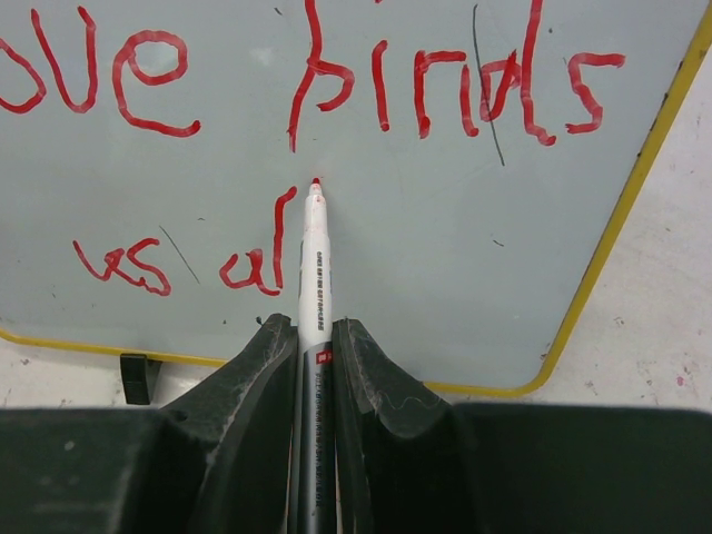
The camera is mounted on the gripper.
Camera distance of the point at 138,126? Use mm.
Its depth is about 175mm.
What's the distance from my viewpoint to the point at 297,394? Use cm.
Close to 11.8cm.
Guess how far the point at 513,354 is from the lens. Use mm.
Around 237mm.
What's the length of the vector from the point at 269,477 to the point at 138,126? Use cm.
Close to 14.9cm.
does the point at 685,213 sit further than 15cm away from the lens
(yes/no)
Yes.
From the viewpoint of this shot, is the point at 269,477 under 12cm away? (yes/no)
Yes.
